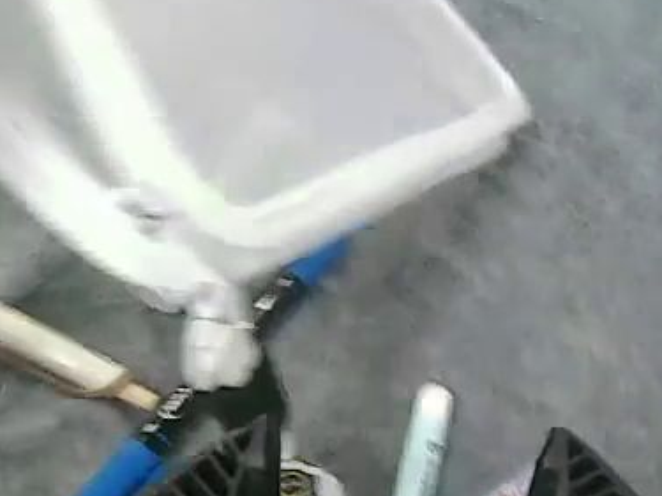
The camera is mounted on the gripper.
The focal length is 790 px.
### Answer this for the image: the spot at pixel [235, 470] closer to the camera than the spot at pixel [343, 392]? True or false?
True

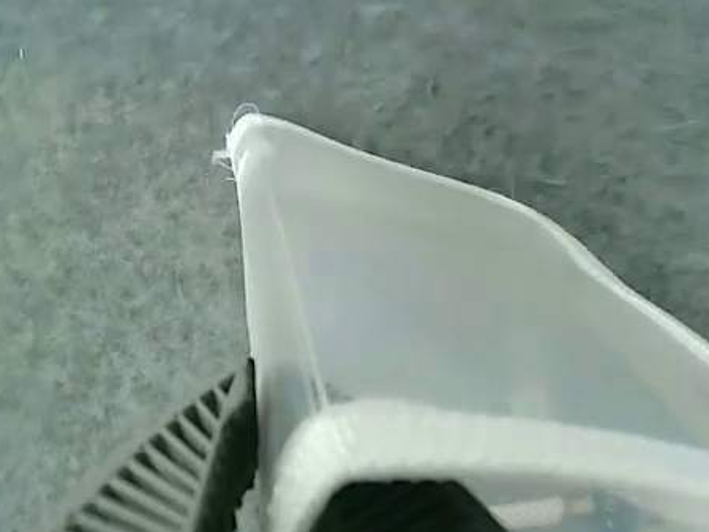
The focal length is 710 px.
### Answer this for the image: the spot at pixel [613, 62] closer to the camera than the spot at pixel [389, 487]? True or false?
False

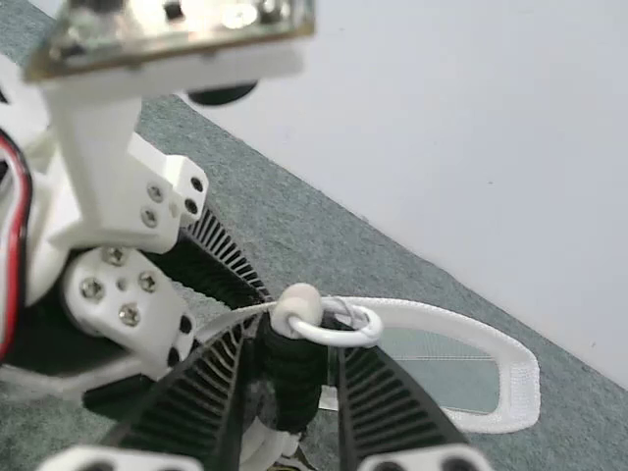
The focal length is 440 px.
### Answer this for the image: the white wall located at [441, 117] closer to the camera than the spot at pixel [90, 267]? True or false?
False

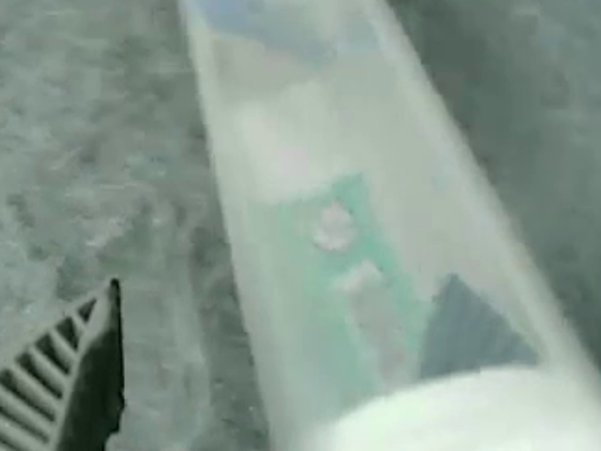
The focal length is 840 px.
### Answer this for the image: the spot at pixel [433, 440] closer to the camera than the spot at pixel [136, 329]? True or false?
True

